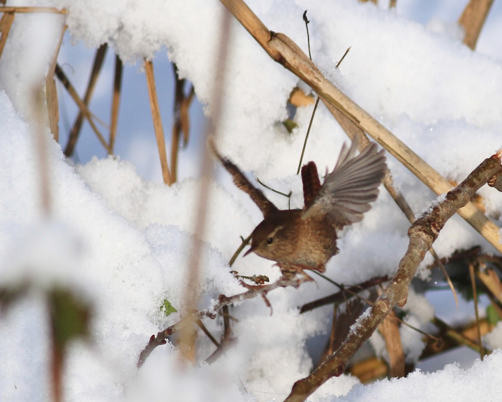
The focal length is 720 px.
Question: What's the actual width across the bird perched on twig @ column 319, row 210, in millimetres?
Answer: ~104 mm

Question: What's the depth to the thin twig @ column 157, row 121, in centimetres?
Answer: ~57.4 cm

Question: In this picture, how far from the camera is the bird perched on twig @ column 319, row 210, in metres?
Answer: ~0.448 m

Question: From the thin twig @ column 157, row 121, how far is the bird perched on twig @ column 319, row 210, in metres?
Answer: ~0.185 m

